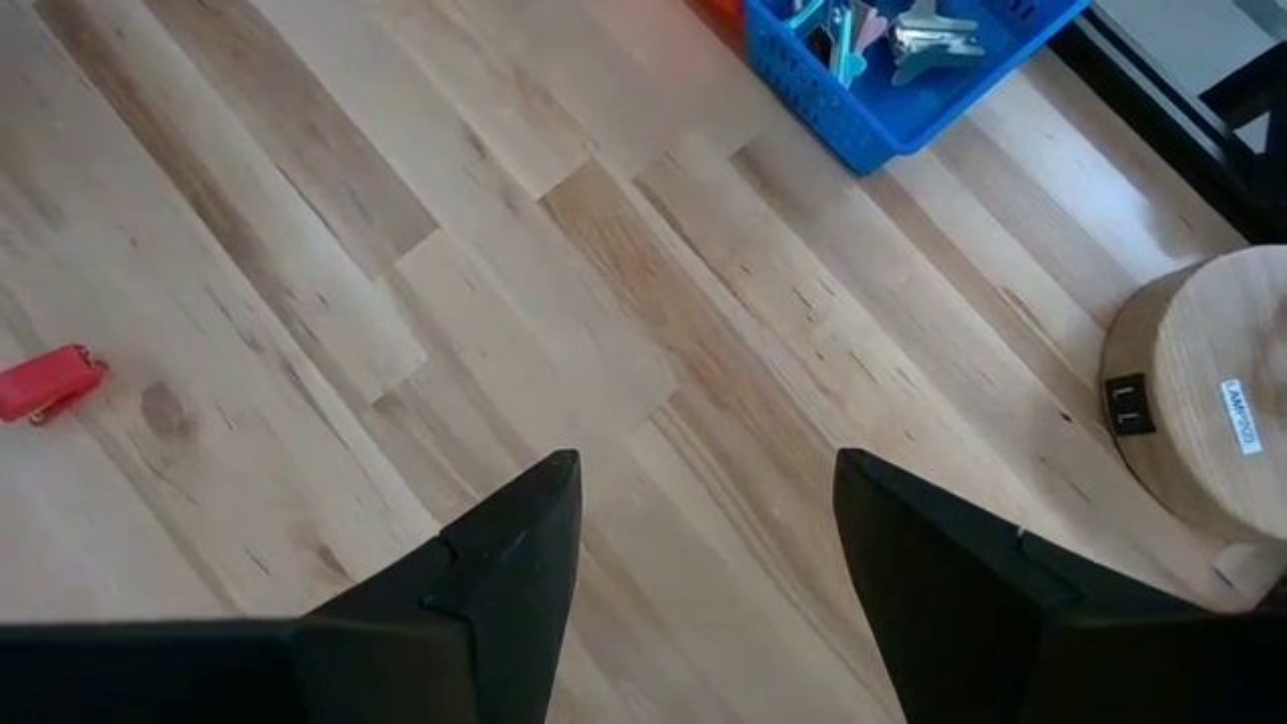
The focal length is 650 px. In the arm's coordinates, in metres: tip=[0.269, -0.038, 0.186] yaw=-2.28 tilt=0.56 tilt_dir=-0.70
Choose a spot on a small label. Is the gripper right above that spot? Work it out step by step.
Small label: pixel (1231, 389)
Going straight down, the gripper lands at: (682, 488)
Gap right in the picture ≈ 0.248 m
Gap up in the picture ≈ 0.043 m
Picture right, in the arm's axes = (cos(yaw), sin(yaw)) = (cos(-2.28), sin(-2.28)) = (-0.651, -0.759)
Picture up, in the arm's axes = (-sin(yaw), cos(yaw)) = (0.759, -0.651)
Move = gap right * picture right + gap up * picture up = 0.248 * (-0.651, -0.759) + 0.043 * (0.759, -0.651) = (-0.129, -0.216) m
New position = tip + move = (0.269, -0.038) + (-0.129, -0.216) = (0.140, -0.254) m
Length of the move = sqrt((-0.129)^2 + (-0.216)^2) = 0.252 m
Lined up (within 0.02 m)? 0.252 >= 0.02, so no
